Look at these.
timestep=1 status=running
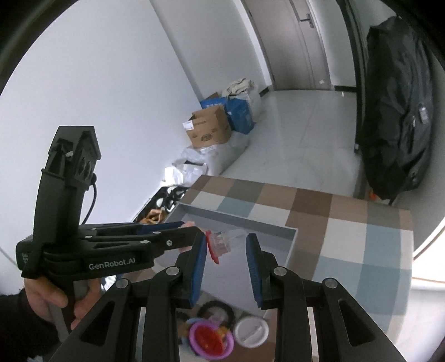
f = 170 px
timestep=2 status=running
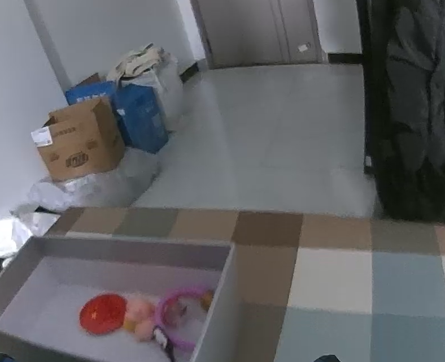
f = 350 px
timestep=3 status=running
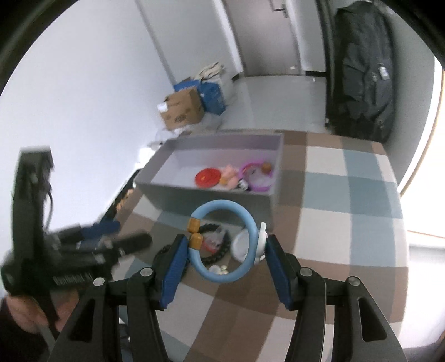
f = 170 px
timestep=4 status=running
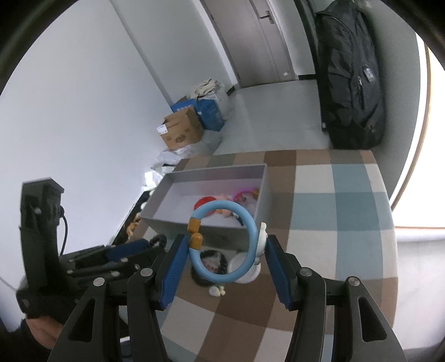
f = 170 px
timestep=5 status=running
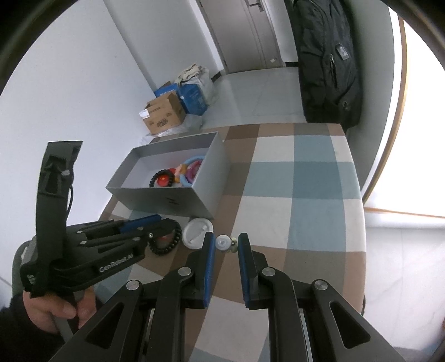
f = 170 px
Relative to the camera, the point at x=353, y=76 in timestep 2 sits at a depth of 202 cm.
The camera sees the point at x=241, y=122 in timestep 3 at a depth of 121 cm.
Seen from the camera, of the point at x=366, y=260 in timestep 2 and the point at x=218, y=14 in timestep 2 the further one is the point at x=218, y=14 in timestep 2.
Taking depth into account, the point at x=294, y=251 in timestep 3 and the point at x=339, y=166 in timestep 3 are 15 cm apart.
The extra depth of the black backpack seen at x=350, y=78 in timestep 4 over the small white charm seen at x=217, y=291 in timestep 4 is 6 cm.
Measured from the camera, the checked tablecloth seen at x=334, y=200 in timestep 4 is 21 cm away.
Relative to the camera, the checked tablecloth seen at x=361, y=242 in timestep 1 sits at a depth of 17 cm.
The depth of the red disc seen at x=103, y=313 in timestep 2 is 25 cm.
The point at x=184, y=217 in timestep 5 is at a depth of 23 cm.
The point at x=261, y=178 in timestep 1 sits 96 cm from the camera.
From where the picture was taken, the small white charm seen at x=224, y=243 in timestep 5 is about 12 cm away.
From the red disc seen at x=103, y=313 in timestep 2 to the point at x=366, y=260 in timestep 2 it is 22 cm.
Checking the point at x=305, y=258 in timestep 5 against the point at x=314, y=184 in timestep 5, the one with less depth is the point at x=305, y=258 in timestep 5.
